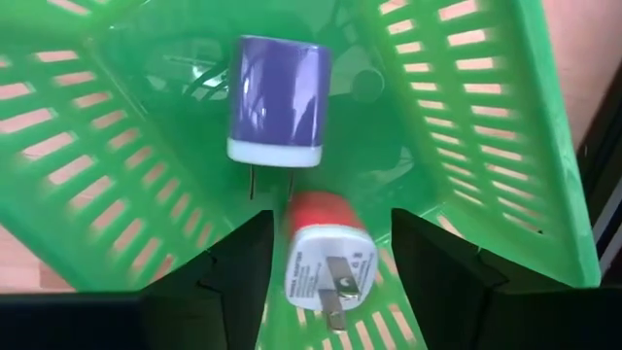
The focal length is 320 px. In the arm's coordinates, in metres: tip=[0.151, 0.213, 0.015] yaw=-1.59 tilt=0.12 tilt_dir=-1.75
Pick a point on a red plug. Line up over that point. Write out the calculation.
Red plug: pixel (326, 258)
Spot straight below the gripper: (339, 226)
Gap right in the picture ≈ -0.007 m
Gap up in the picture ≈ -0.006 m
Picture right, in the arm's axes = (cos(yaw), sin(yaw)) = (cos(-1.59), sin(-1.59)) = (-0.019, -1.000)
Picture up, in the arm's axes = (-sin(yaw), cos(yaw)) = (1.000, -0.019)
Move = gap right × picture right + gap up × picture up = -0.007 × (-0.019, -1.000) + (-0.006) × (1.000, -0.019) = (-0.006, 0.007) m
Target = tip + move = (0.151, 0.213) + (-0.006, 0.007) = (0.145, 0.220) m
Length of the move = √((-0.006)² + 0.007²) = 0.009 m
Lined up before the move (within 0.02 m)? 0.009 < 0.02, so yes
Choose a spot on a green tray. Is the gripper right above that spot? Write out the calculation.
Green tray: pixel (466, 116)
Spot straight below the gripper: (339, 226)
Gap right in the picture ≈ 0.039 m
Gap up in the picture ≈ 0.037 m
Picture right, in the arm's axes = (cos(yaw), sin(yaw)) = (cos(-1.59), sin(-1.59)) = (-0.019, -1.000)
Picture up, in the arm's axes = (-sin(yaw), cos(yaw)) = (1.000, -0.019)
Move = gap right × picture right + gap up × picture up = 0.039 × (-0.019, -1.000) + 0.037 × (1.000, -0.019) = (0.036, -0.040) m
Target = tip + move = (0.151, 0.213) + (0.036, -0.040) = (0.187, 0.173) m
Length of the move = √(0.036² + (-0.040)²) = 0.054 m
Lined up (within 0.02 m)? 0.054 ≥ 0.02, so no
